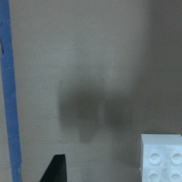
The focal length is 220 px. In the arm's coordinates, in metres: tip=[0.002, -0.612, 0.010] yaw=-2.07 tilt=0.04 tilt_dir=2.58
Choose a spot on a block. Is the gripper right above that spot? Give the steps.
Block: pixel (163, 165)
Going straight down, the gripper lands at: (129, 145)
Error right in the picture: about 0.023 m
Error up in the picture: about -0.005 m
Picture right, in the arm's axes = (cos(yaw), sin(yaw)) = (cos(-2.07), sin(-2.07)) = (-0.479, -0.878)
Picture up, in the arm's axes = (-sin(yaw), cos(yaw)) = (0.878, -0.479)
Move = error right * picture right + error up * picture up = 0.023 * (-0.479, -0.878) + (-0.005) * (0.878, -0.479) = (-0.015, -0.018) m
Goal = tip + move = (0.002, -0.612) + (-0.015, -0.018) = (-0.013, -0.630) m
Length of the move = sqrt((-0.015)^2 + (-0.018)^2) = 0.023 m
Lined up (within 0.02 m)? 0.023 >= 0.02, so no
